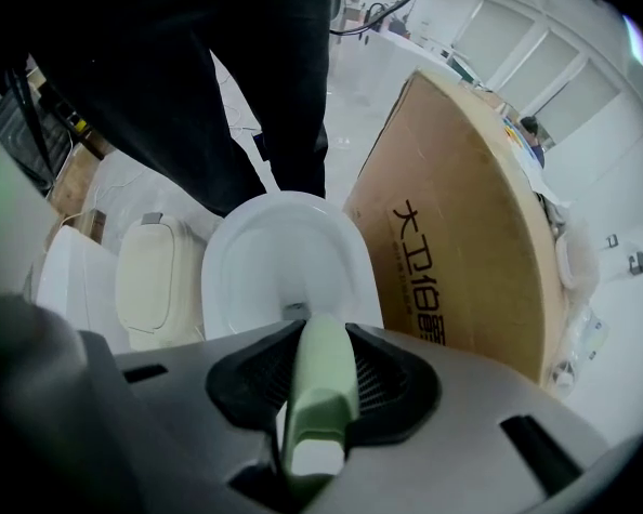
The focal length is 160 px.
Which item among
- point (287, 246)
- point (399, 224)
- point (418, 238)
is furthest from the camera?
point (287, 246)

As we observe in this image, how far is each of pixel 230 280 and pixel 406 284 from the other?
41.9 cm

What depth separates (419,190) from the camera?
29.4 centimetres

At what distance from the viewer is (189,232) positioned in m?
0.317

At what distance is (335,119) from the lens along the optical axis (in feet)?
3.265

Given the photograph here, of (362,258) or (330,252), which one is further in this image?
(330,252)

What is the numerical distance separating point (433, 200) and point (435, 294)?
189mm

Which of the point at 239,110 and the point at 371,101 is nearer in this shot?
the point at 239,110

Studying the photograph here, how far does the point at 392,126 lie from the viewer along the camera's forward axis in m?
0.320

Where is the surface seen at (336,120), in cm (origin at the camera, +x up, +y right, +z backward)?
(102.4, 10.3, -99.5)

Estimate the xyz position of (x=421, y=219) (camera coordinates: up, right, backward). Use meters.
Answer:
(0.078, 0.210, -0.303)

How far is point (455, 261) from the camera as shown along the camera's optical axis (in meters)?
0.237

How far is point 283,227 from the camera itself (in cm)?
40.8

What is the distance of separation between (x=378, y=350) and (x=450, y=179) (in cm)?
29.7

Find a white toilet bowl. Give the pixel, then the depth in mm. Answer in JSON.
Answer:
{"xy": [279, 261], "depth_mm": 454}

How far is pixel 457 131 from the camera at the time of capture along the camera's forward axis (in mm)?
169

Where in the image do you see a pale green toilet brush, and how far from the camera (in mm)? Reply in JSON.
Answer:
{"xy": [323, 391], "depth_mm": 67}

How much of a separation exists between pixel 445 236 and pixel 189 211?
1030mm

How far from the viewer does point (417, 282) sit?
0.340m
